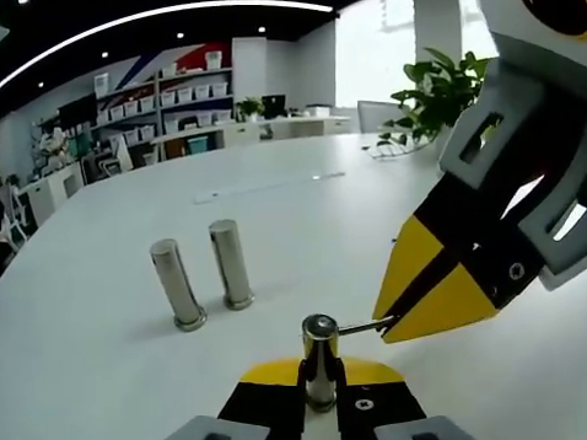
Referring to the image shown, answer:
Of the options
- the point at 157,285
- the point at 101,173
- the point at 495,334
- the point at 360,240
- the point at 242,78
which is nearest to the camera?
the point at 495,334

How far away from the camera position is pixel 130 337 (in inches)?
6.14

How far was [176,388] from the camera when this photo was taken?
0.120 m

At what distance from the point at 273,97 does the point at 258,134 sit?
3.819 feet

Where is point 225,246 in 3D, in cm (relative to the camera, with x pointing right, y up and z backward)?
(-4.5, -1.7, -16.5)

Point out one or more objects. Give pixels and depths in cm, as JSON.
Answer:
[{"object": "pin", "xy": [321, 348], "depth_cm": 8.8}]

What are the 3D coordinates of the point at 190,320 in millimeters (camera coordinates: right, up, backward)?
(-75, -70, -166)

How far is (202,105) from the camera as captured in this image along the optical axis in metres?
4.624

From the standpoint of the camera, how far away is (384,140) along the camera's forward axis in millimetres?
623

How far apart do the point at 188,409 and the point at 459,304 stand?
14.5cm

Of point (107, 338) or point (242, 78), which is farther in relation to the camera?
point (242, 78)

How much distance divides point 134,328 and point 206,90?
536.0cm

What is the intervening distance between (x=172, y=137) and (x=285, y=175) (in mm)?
3039

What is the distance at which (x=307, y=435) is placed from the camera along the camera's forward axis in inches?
3.73

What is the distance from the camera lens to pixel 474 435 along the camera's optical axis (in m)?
0.073

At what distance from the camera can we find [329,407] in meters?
0.107

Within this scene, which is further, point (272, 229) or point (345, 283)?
point (272, 229)

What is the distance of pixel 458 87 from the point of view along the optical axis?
0.535 m
